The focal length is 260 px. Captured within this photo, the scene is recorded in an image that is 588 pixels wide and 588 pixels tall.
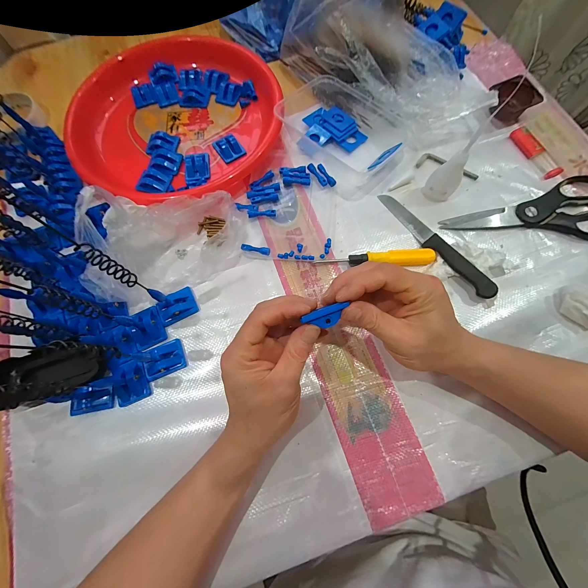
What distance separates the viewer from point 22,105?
0.43 m

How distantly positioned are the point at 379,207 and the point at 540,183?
0.21 meters

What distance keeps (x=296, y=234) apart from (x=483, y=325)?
242mm

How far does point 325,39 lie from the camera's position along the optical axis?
0.34 meters

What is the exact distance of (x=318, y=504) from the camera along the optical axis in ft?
0.80

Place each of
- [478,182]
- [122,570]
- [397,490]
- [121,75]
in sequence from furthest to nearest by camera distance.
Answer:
[121,75] → [478,182] → [397,490] → [122,570]

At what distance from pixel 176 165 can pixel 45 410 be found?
0.34m

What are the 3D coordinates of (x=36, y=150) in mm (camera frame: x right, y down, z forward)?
(-357, -199, 356)

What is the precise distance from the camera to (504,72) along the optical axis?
1.297ft

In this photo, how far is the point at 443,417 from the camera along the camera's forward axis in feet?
0.86

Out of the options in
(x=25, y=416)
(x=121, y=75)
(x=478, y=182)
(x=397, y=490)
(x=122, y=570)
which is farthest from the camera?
(x=121, y=75)

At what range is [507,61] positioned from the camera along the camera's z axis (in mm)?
403

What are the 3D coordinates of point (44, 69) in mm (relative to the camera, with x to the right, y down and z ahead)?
(-444, -400, 457)

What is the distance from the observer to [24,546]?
0.24 meters

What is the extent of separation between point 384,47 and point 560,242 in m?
0.37

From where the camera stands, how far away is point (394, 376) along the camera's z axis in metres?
0.28

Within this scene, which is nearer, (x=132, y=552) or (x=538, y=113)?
(x=132, y=552)

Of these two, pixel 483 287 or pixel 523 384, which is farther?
pixel 483 287

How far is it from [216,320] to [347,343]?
154 mm

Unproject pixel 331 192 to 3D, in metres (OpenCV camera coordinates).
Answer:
(0.051, -0.138, 0.350)

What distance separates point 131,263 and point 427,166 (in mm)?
404

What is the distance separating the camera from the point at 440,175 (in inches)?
12.39

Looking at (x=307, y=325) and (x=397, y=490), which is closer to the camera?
(x=307, y=325)
